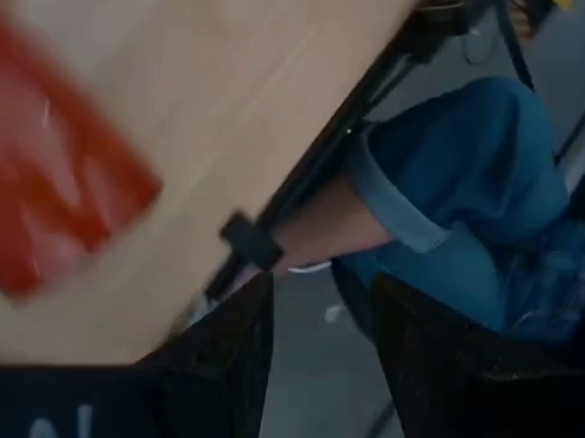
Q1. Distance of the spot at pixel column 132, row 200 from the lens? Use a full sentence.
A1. The spot at pixel column 132, row 200 lies at roughly 192 millimetres from the camera.

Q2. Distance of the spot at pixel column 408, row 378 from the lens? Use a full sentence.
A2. The spot at pixel column 408, row 378 lies at roughly 79 millimetres from the camera.

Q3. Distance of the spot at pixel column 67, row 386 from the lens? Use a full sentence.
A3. The spot at pixel column 67, row 386 lies at roughly 34 millimetres from the camera.

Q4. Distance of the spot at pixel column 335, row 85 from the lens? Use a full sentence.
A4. The spot at pixel column 335, row 85 lies at roughly 330 millimetres from the camera.

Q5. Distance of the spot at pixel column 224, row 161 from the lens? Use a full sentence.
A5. The spot at pixel column 224, row 161 lies at roughly 297 millimetres from the camera.

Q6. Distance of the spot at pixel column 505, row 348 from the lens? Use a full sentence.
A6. The spot at pixel column 505, row 348 lies at roughly 64 millimetres from the camera.

